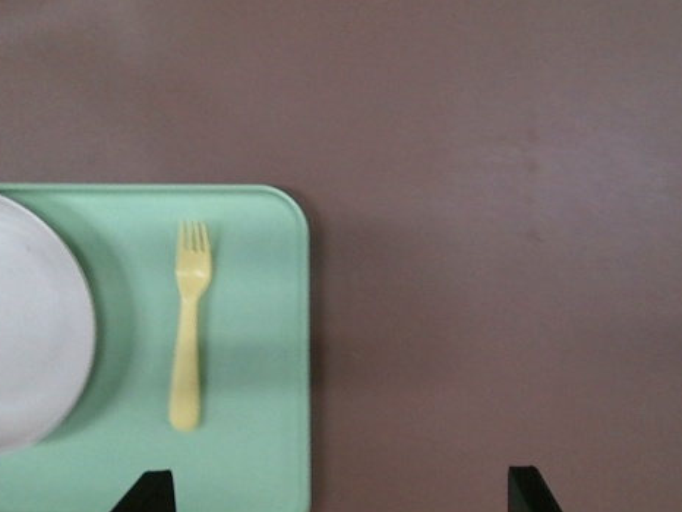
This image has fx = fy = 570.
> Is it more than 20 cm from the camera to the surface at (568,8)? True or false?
true
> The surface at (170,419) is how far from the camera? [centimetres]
~43.4 cm
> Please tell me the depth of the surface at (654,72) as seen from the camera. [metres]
~0.375 m
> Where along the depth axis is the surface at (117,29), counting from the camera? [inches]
~16.6 in
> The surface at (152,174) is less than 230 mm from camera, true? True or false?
false
